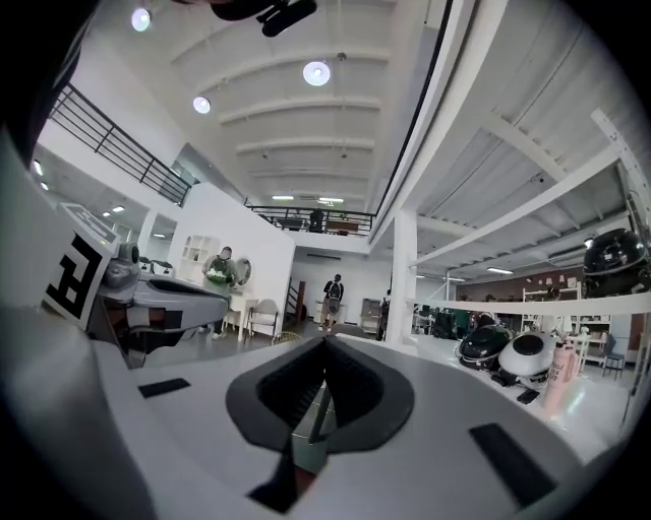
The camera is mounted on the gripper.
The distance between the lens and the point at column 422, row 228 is 2.33 m.
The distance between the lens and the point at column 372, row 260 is 5.19 m.
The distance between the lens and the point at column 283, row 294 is 2.88 m.
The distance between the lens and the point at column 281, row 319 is 2.76 m.
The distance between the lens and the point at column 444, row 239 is 2.86 m.
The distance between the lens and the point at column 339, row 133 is 3.85 m.
